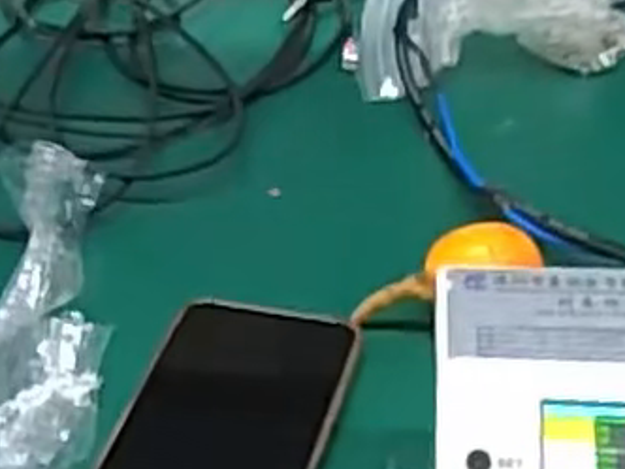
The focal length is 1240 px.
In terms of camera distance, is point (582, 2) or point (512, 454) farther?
point (582, 2)

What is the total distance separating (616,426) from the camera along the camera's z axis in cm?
35.7

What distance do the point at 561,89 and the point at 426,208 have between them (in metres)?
0.120

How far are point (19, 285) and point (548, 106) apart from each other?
0.292 meters

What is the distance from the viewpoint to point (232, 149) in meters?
0.600

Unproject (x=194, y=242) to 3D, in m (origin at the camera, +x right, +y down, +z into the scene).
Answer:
(-0.053, 0.003, 0.552)

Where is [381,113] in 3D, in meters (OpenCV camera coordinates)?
(0.033, -0.060, 0.623)

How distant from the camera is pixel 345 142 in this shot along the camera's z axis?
1.992ft

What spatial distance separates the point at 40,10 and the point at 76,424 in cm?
33.7

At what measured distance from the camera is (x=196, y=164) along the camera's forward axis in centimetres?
58.8

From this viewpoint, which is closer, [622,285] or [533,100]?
[622,285]

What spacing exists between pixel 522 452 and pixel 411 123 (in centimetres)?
28.5

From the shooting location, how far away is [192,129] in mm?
611

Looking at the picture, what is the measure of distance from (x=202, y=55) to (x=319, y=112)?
3.11 inches

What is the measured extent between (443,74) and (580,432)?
315mm

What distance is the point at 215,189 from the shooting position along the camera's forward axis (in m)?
0.577

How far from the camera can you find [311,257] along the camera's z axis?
551 mm

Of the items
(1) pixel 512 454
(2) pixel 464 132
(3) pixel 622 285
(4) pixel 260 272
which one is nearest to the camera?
(1) pixel 512 454

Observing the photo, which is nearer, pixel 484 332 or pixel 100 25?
pixel 484 332

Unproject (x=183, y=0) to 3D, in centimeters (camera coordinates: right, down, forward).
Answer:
(-7.5, -13.6, 72.2)

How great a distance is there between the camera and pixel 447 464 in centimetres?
35.4

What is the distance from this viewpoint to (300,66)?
65.6 centimetres

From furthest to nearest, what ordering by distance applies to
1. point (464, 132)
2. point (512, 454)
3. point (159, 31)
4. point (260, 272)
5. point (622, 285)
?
point (159, 31) → point (464, 132) → point (260, 272) → point (622, 285) → point (512, 454)
